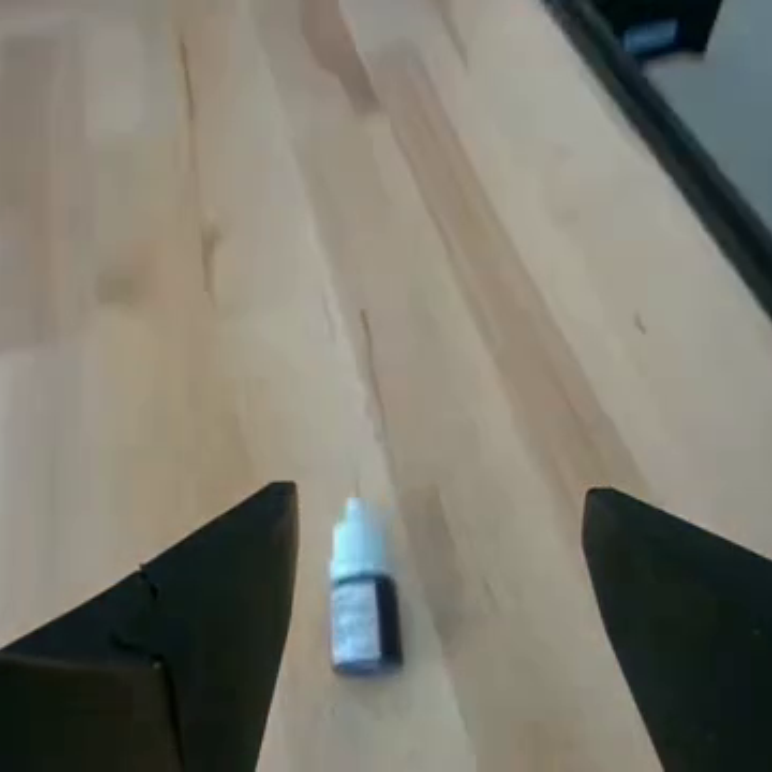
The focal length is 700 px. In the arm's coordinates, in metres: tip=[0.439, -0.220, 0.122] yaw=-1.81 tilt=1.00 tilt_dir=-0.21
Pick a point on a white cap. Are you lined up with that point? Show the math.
White cap: pixel (357, 543)
Where the gripper would land, going straight down: (437, 682)
Error right in the image ≈ -0.020 m
Error up in the image ≈ 0.033 m
Image right, in the arm's axes = (cos(yaw), sin(yaw)) = (cos(-1.81), sin(-1.81)) = (-0.237, -0.972)
Image up, in the arm's axes = (-sin(yaw), cos(yaw)) = (0.972, -0.237)
Move = error right · image right + error up · image up = -0.020 · (-0.237, -0.972) + 0.033 · (0.972, -0.237) = (0.037, 0.012) m
Target = tip + move = (0.439, -0.220) + (0.037, 0.012) = (0.476, -0.208) m
Distance to move = √(0.037² + 0.012²) = 0.039 m
Lined up (within 0.02 m)? 0.039 ≥ 0.02, so no
